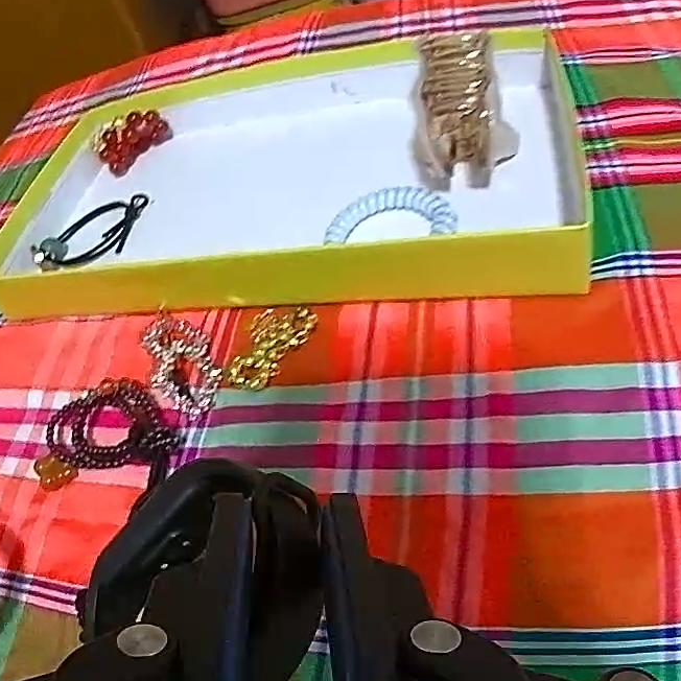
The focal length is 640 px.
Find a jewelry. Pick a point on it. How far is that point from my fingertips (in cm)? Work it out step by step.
Where the fingertips would meet: pixel (285, 531), depth ≈ 12.9 cm
Jewelry: pixel (281, 329), depth ≈ 25.1 cm
Ahead = object depth − fingertip depth = 25.1 − 12.9 = 12.2 cm
Right of the fingertips ≈ -0.1 cm
Down from the fingertips ≈ -4.6 cm
Distance = √(ahead² + right² + down²) = √(12.2² + (-0.1)² + (-4.6)²) = 13.0 cm
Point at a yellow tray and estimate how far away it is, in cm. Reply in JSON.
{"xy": [547, 259], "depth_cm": 20.3}
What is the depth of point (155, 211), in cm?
33.0
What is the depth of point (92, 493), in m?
0.233
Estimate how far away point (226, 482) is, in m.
0.139
